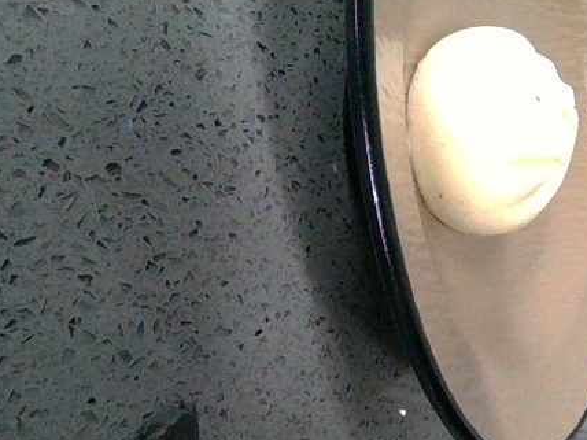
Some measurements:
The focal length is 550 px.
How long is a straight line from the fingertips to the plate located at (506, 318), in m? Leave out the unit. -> 0.113
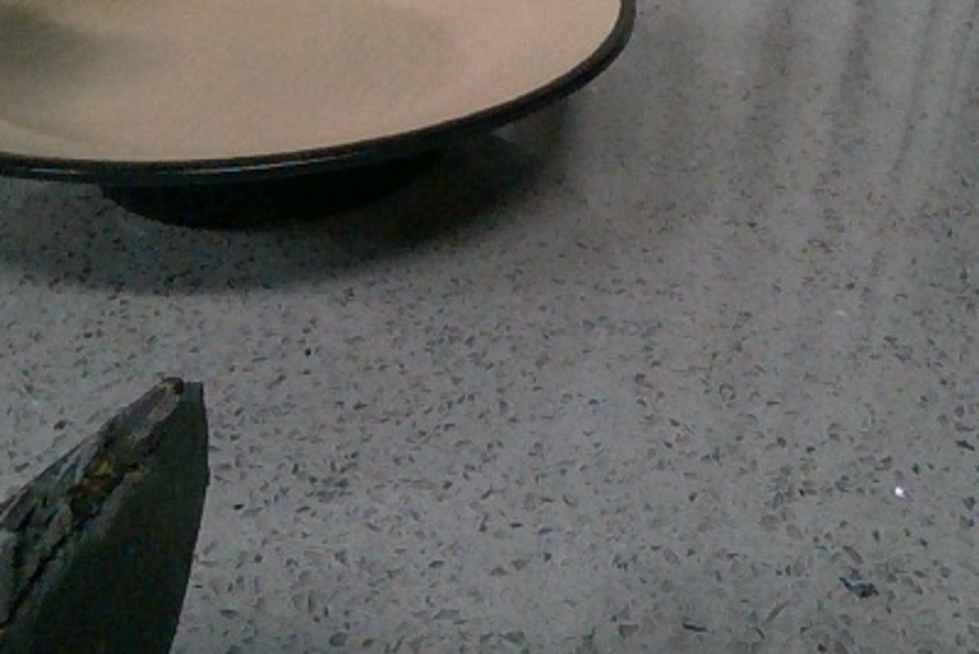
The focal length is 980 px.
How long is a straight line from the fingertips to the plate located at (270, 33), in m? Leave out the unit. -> 0.265
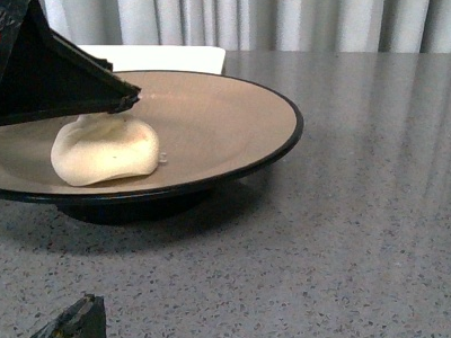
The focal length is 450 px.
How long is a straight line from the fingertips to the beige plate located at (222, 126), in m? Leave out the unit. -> 0.239
